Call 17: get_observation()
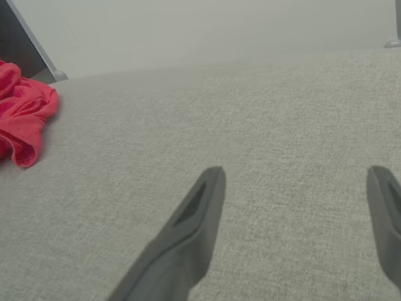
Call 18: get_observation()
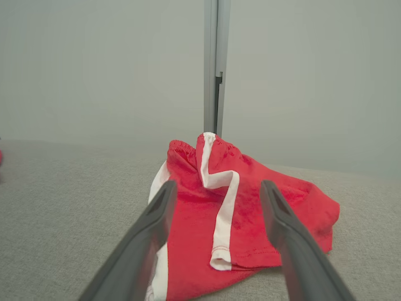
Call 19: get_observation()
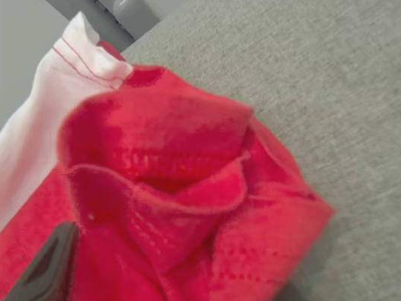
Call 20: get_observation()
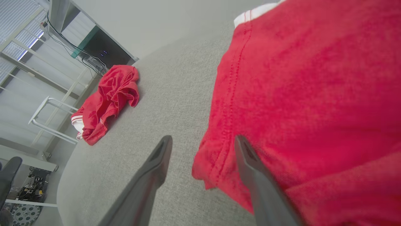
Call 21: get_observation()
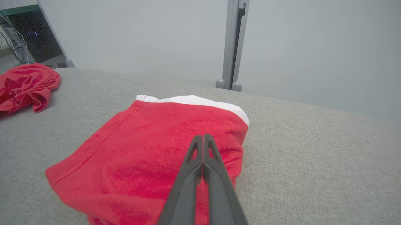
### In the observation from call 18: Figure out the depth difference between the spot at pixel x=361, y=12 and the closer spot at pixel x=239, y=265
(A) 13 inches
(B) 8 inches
A

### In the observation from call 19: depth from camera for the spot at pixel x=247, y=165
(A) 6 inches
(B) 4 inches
B

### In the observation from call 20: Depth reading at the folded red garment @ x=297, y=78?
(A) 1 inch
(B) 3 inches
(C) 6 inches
B

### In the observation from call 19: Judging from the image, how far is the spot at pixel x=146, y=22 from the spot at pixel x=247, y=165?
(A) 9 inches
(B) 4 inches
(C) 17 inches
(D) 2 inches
C

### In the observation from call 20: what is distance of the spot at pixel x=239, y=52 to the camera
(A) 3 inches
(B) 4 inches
B

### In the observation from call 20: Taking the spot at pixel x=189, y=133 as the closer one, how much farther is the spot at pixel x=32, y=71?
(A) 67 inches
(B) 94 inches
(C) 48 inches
A

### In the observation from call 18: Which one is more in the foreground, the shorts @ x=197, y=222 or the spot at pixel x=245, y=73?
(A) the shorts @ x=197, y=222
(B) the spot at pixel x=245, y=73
A

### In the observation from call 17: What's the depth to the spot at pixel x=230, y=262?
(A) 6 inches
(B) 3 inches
A

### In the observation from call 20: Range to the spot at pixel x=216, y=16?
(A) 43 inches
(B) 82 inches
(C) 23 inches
C

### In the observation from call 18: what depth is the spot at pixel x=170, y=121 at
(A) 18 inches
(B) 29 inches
B

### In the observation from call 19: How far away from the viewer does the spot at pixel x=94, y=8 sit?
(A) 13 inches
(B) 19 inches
B

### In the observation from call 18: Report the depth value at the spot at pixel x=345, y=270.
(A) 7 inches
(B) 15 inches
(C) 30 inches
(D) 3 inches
A

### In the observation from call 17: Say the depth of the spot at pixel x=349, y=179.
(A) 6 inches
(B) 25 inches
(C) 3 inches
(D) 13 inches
A

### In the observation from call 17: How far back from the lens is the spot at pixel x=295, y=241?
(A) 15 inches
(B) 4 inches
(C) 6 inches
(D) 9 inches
C

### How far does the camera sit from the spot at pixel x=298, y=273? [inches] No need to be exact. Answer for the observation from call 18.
2 inches

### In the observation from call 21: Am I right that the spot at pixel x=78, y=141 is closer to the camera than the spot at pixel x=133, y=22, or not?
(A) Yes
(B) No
A

